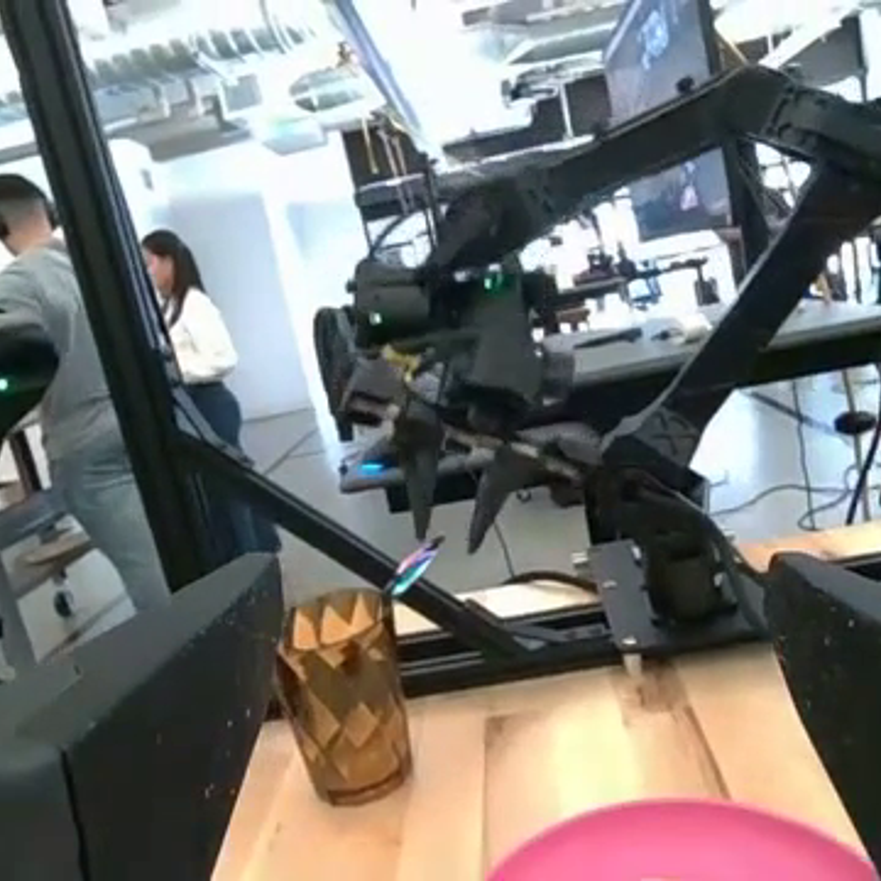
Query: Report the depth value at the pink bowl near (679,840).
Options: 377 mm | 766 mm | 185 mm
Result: 377 mm
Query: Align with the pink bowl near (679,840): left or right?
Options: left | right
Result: right
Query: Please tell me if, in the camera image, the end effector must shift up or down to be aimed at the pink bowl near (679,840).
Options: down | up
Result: down
